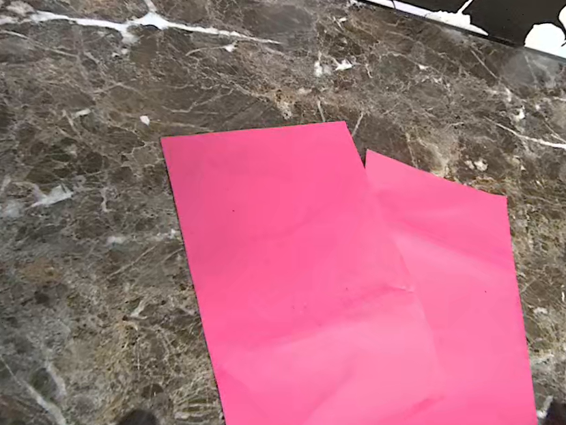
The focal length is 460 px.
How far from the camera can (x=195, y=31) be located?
366 mm

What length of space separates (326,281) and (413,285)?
0.233ft

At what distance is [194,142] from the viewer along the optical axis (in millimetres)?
327

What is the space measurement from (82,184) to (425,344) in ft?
0.801

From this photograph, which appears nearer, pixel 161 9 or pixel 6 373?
pixel 6 373

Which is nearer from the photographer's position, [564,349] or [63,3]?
[63,3]

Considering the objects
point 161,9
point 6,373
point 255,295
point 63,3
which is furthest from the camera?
point 161,9

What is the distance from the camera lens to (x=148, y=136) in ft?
1.046

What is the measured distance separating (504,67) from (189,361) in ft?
1.479

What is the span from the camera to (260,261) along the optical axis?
1.015ft

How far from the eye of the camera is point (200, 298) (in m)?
0.289

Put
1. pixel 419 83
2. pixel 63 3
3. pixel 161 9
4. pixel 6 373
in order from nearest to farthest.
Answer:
pixel 6 373, pixel 63 3, pixel 161 9, pixel 419 83

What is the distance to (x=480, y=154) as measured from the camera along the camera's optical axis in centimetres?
42.5

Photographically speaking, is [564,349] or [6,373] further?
[564,349]

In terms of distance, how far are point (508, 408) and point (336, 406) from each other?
13.8cm

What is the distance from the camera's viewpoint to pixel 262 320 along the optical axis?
295 millimetres

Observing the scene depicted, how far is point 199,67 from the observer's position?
35.4cm

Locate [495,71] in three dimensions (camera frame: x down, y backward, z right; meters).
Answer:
(-0.152, -0.489, 0.245)

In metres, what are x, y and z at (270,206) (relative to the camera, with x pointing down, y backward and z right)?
(-0.005, -0.328, -0.007)

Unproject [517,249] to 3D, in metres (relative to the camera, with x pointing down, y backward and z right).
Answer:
(0.031, -0.393, 0.212)

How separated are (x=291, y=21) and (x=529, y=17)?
334 millimetres

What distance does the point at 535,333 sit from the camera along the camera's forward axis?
0.363 metres

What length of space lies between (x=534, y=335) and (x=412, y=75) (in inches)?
9.69
